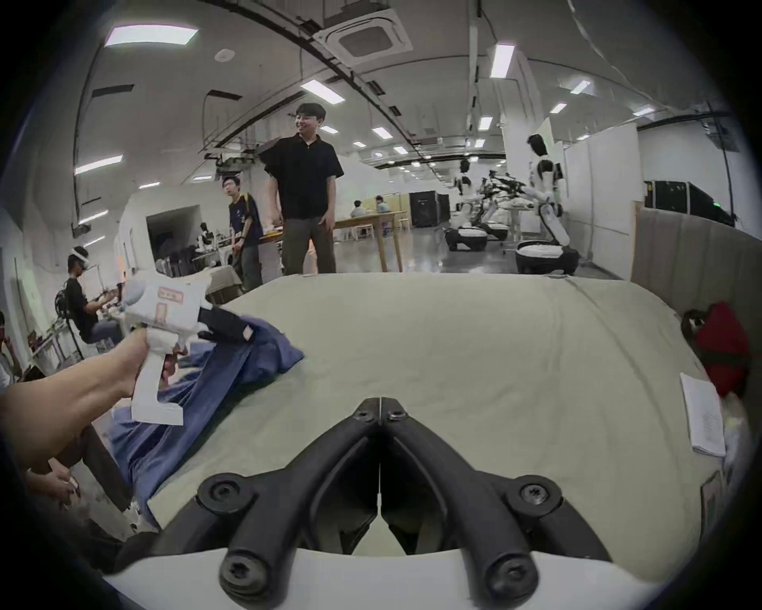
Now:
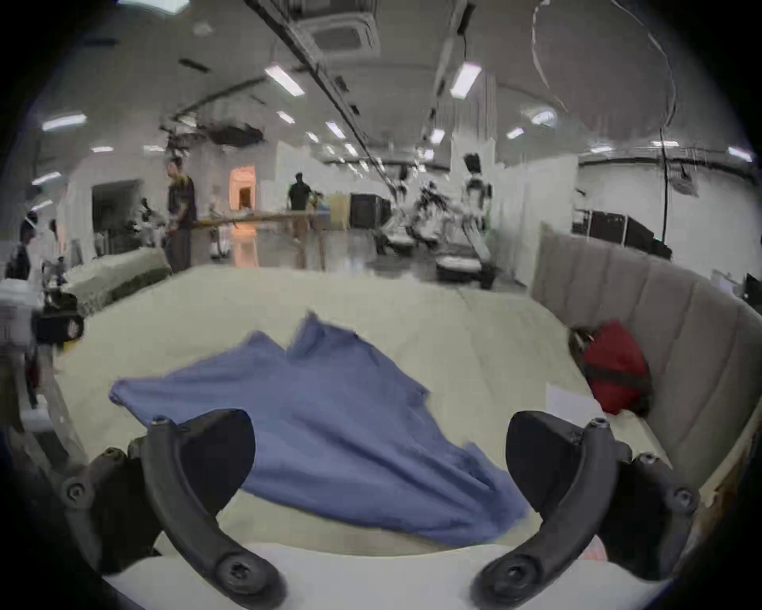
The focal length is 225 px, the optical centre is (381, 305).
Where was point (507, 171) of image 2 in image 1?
[569, 149]
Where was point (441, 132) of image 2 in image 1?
[488, 119]
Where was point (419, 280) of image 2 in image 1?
[502, 272]
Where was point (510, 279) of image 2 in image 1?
[587, 263]
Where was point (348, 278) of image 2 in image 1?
[446, 275]
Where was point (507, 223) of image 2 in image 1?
[576, 204]
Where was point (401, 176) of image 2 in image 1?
[463, 169]
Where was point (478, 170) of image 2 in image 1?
[544, 152]
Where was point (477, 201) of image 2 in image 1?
[551, 184]
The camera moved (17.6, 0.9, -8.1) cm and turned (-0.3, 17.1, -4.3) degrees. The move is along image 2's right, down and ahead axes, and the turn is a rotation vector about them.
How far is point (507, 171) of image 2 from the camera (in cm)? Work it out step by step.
In image 1: (569, 149)
Lens distortion: too large to triangulate
Depth by eye ≈ 296.1 cm
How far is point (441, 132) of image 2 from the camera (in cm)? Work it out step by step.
In image 1: (488, 119)
Lens distortion: too large to triangulate
Depth by eye ≈ 540.9 cm
